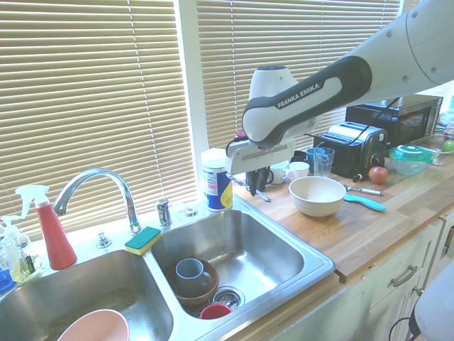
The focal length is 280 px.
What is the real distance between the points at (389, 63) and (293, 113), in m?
0.15
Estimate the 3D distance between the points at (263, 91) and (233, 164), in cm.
18.6
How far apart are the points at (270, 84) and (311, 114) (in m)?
0.18
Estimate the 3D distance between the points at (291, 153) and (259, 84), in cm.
23.6
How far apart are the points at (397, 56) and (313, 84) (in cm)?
11.2
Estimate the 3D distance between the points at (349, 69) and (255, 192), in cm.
45.3
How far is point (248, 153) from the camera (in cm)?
68.9
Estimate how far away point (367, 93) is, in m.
0.40
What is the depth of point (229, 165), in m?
0.69
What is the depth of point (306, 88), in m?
0.44
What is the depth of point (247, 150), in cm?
68.4
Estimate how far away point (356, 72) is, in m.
0.39
